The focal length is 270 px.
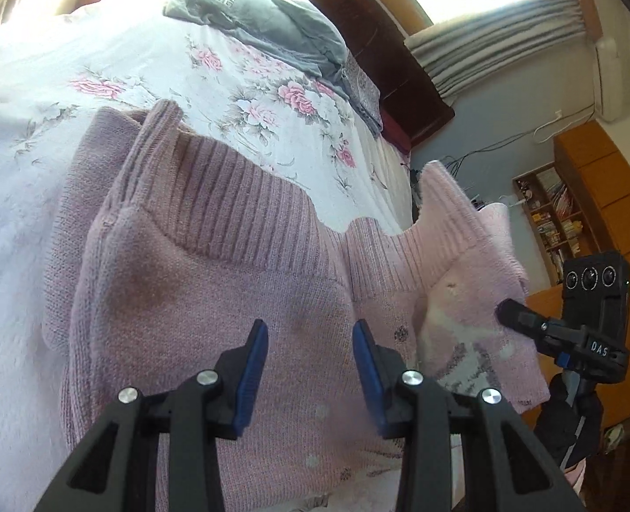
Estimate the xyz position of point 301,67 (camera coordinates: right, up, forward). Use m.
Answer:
(-0.046, 0.679, 0.803)

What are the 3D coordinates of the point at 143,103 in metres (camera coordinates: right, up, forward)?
(-0.244, 0.222, 0.286)

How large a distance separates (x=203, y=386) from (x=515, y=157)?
2.77m

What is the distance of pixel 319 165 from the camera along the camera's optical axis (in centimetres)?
67.8

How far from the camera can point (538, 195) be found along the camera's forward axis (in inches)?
75.74

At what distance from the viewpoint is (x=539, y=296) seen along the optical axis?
1.41 metres

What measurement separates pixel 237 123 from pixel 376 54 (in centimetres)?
120.2

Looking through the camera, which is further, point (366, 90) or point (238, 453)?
point (366, 90)

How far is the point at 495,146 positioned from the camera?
1.80 m

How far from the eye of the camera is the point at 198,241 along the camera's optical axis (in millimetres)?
149

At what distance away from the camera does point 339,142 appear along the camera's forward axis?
81.6cm

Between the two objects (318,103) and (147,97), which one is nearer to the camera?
(147,97)

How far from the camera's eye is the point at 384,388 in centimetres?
7.4

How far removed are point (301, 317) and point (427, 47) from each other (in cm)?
165.6

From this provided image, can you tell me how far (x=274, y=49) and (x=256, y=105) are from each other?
0.35 meters

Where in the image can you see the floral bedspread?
(102, 82)

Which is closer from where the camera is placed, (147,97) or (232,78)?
(147,97)

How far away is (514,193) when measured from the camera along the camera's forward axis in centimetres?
216.8
